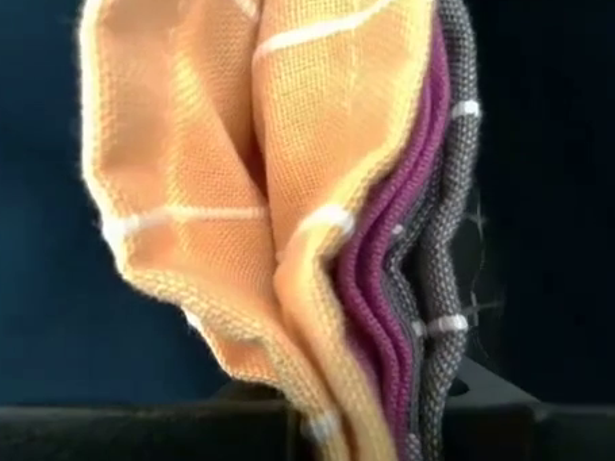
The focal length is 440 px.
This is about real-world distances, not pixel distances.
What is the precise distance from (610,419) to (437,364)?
0.108 feet

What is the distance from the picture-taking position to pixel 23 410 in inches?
1.35

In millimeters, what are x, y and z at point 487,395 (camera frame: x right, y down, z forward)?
(24, 22, 58)

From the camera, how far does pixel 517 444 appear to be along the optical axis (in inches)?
1.57

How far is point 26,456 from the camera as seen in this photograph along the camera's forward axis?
35 millimetres

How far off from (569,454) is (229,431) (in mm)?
28

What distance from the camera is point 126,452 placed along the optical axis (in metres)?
0.035

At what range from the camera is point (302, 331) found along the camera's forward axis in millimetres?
67

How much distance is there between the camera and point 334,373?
0.063m

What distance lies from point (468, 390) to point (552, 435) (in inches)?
0.97

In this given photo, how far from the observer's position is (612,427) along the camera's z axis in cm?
3.4

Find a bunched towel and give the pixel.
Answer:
(304, 193)

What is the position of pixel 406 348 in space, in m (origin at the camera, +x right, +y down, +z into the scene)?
(0.016, 0.019, 0.070)

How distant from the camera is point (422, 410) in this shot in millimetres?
62
